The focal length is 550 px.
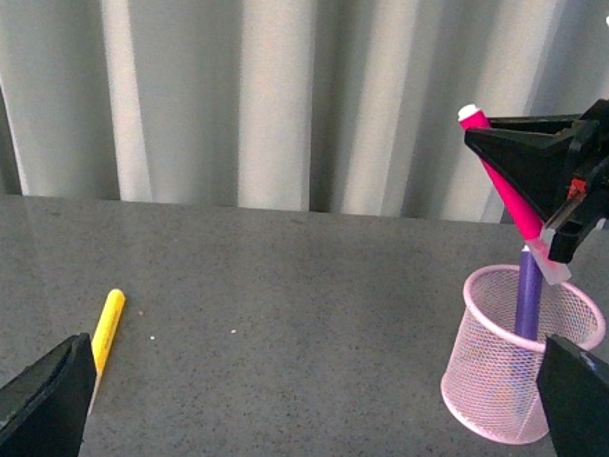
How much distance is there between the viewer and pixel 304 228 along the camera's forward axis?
0.643 metres

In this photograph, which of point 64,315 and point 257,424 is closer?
point 257,424

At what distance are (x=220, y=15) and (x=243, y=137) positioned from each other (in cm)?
13.3

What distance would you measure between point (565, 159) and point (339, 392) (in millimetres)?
240

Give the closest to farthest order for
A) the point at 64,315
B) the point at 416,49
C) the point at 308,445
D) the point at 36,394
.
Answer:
the point at 36,394 → the point at 308,445 → the point at 64,315 → the point at 416,49

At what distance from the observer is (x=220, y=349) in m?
0.452

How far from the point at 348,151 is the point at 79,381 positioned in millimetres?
581

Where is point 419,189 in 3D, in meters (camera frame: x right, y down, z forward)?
(0.141, -0.048, 0.699)

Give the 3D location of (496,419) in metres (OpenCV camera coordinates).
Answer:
(0.133, 0.132, 0.389)

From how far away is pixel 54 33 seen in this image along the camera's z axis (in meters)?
0.573

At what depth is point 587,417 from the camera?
0.089 meters

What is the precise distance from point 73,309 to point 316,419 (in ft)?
0.786

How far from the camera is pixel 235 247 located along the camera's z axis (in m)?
0.593

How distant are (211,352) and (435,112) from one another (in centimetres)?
38.3

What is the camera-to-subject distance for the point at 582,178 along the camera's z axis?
0.276m

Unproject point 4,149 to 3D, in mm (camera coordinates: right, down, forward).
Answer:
(-372, -98, 657)

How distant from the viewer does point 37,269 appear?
1.731 feet

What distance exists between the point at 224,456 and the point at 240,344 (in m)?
0.112

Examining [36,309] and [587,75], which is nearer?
[36,309]

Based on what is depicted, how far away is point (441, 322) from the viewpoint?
0.510m

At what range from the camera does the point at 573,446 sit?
93 millimetres

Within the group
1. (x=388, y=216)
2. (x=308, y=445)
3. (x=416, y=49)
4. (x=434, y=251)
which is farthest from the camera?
(x=388, y=216)

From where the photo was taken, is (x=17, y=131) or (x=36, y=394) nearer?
(x=36, y=394)
